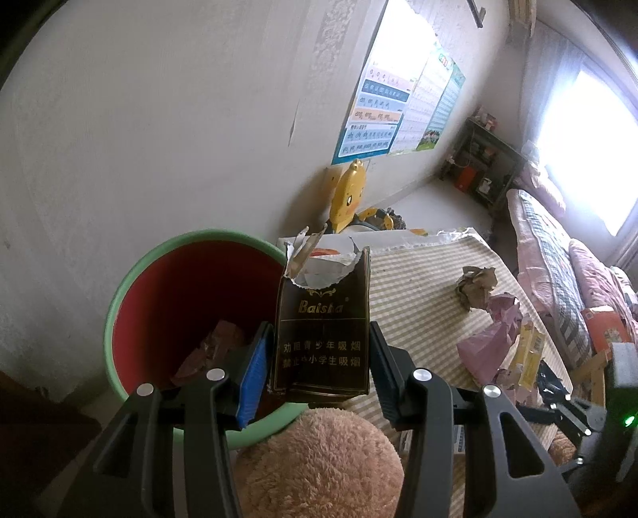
Operator: Can you see whether the red bin at pixel <119, 302> or the torn brown cigarette pack at pixel <323, 339> is farther from the camera?
Robot: The red bin.
Operator: How far does the crumpled paper ball at pixel <476, 285> lie from the point of view of this shot? Roughly is fine.
Robot: Looks like 33 centimetres.
Operator: How far does the camera sit from the spot at <252, 168>? Roughly is fine.
Robot: It's 47 centimetres away.
Operator: At what distance from the camera does the spot at <305, 303> appear? Roughly is fine.
Robot: I'd say 11 centimetres.
Operator: From this vantage point, how far off is the spot at <352, 73>? Roughly is fine.
Robot: Depth: 45 centimetres.
